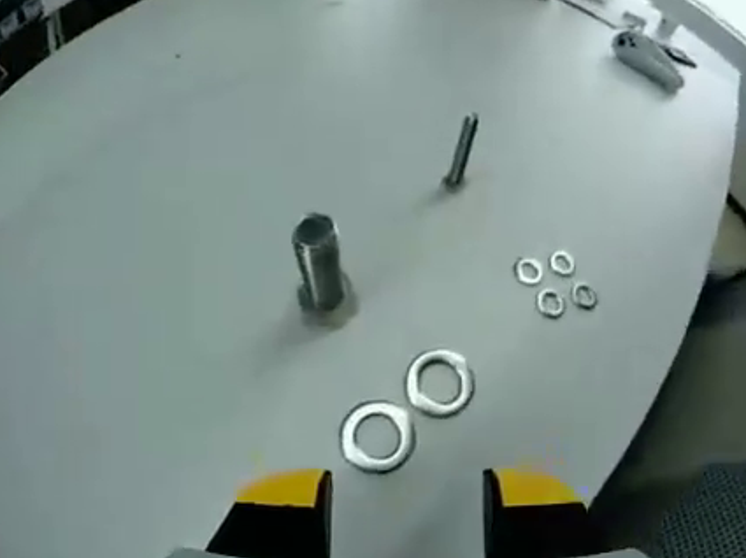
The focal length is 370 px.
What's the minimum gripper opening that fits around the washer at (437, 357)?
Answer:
approx. 3.5 cm
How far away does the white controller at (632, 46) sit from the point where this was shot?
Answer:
approx. 40.5 cm
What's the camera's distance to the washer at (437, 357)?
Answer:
approx. 19.4 cm
